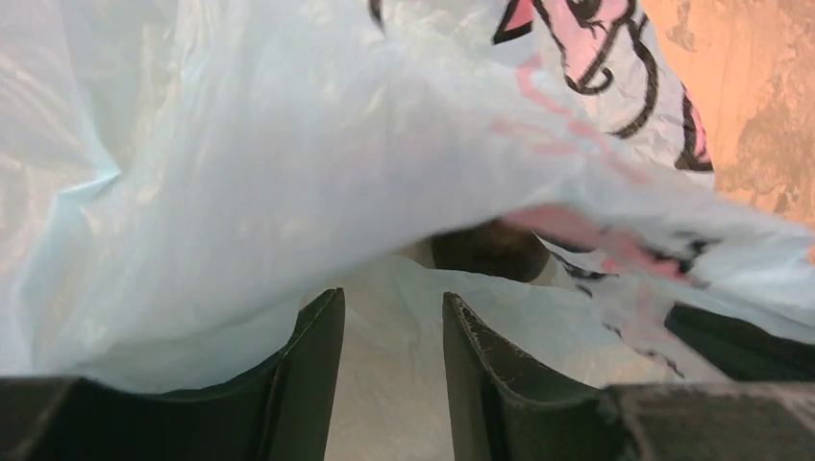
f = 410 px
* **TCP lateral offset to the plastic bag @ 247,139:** Left by 7.4 centimetres
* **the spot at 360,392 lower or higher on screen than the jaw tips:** Lower
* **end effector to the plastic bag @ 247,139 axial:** 8.9 centimetres
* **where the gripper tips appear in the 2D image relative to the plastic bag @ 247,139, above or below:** Below
